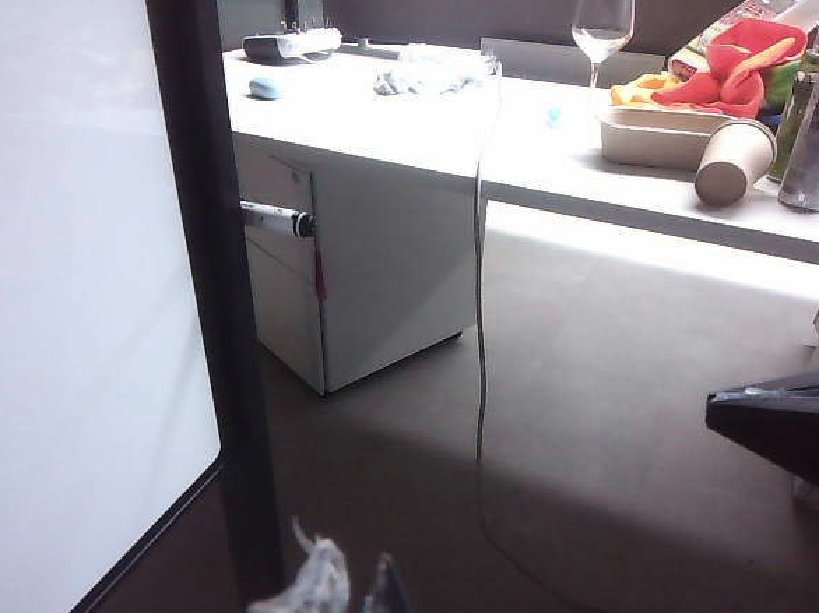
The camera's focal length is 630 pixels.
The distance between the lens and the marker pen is 40 centimeters.
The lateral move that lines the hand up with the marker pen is 8 centimeters left.
